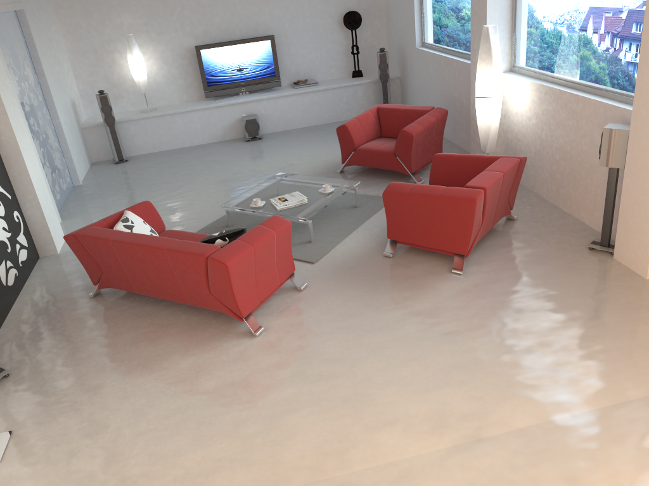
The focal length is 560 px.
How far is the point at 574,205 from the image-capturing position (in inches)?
220

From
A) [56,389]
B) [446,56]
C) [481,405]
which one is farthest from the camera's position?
[446,56]

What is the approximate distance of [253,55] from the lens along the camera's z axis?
9688 mm

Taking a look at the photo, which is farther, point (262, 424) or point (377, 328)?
point (377, 328)

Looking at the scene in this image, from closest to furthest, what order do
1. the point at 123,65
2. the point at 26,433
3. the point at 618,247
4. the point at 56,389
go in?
the point at 26,433
the point at 56,389
the point at 618,247
the point at 123,65

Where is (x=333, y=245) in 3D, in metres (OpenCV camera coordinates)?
(0.09, 0.02, 5.66)

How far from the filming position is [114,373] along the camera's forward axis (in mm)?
4187

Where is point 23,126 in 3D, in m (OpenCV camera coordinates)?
(-3.19, -1.24, 5.95)

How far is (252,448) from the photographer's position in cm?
337

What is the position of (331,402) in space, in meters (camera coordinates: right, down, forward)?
(0.04, 1.03, 3.65)

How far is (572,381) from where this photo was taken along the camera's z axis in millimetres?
3564

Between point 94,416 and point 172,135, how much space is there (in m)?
6.65

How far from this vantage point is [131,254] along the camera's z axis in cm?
454

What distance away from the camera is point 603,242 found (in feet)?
16.2

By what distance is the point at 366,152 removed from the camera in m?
7.14

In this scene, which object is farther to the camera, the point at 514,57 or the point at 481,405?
the point at 514,57

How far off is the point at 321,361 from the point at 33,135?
5.27 meters

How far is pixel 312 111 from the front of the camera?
9.95 m

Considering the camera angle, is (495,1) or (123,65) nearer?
(495,1)

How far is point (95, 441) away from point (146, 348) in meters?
0.96

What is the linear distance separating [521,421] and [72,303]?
4011 mm

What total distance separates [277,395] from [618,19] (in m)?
4.11

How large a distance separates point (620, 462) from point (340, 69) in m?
8.65
